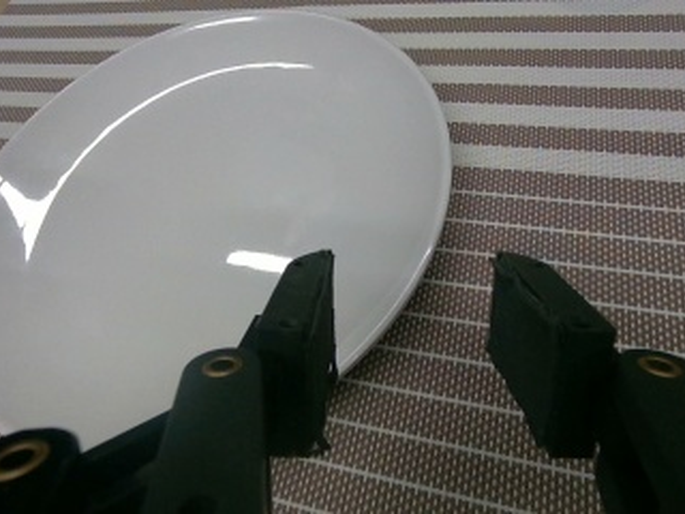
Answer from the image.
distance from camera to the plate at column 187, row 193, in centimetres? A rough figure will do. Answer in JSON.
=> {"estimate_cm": 20}
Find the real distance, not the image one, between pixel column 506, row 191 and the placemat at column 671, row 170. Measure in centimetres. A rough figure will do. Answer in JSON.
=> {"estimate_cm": 6}
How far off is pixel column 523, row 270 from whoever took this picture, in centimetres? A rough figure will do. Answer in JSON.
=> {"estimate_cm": 9}
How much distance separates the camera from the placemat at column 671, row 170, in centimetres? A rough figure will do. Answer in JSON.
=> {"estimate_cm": 16}
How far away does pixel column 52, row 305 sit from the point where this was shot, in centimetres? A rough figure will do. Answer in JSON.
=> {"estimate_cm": 19}
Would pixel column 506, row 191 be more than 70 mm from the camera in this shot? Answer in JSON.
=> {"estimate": true}
